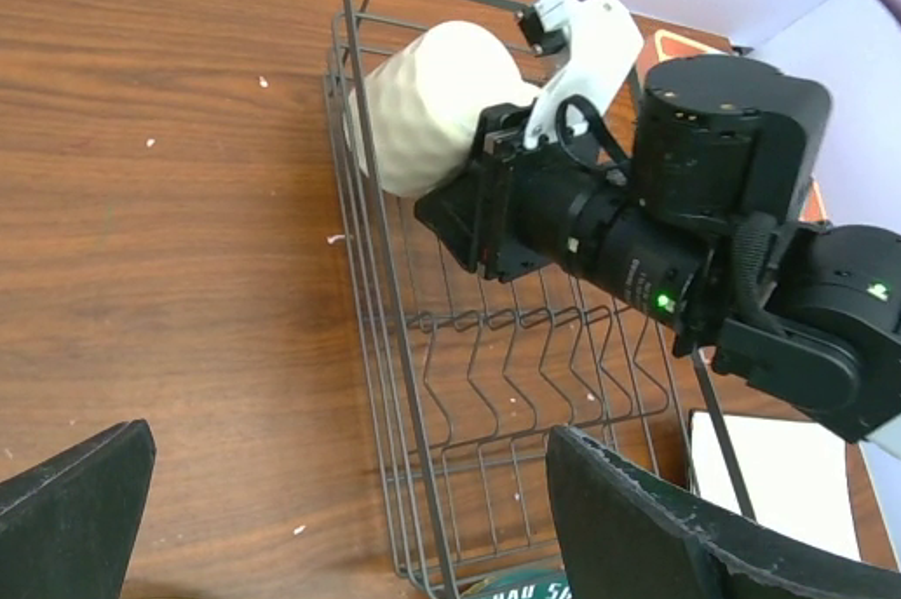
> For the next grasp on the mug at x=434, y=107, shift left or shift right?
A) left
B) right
B
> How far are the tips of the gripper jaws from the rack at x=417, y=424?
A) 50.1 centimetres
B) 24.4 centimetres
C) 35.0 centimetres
B
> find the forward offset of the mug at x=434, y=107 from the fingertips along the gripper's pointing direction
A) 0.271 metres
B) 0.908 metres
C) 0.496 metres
A
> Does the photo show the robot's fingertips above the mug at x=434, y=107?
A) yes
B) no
B
